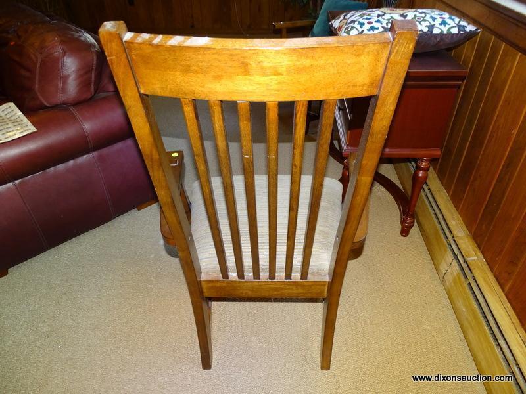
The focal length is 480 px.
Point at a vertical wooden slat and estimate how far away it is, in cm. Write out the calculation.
Pixel: (204, 180)
Endpoints: (187, 98), (225, 278)
Size in pixels = √((225 − 187)² + (278 − 98)²) = 184 px
True size ≈ 55.5 cm
Depth = focal length × true size ÷ size in pixels = 480 × 55.5 ÷ 184 = 144.8 cm
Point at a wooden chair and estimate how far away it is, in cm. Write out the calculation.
Pixel: (267, 87)
Endpoints: (252, 39), (323, 368)
Size in pixels = √((323 − 252)² + (368 − 39)²) = 337 px
True size ≈ 92.6 cm
Depth = focal length × true size ÷ size in pixels = 480 × 92.6 ÷ 337 = 131.9 cm
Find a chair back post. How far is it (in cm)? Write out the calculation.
Pixel: (365, 170)
Endpoints: (321, 364), (405, 20)
Size in pixels = √((405 − 321)² + (364 − 20)²) = 354 px
True size ≈ 101.0 cm
Depth = focal length × true size ÷ size in pixels = 480 × 101.0 ÷ 354 = 136.9 cm
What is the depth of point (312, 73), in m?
1.242
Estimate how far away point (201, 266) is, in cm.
186.7
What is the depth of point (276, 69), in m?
1.235
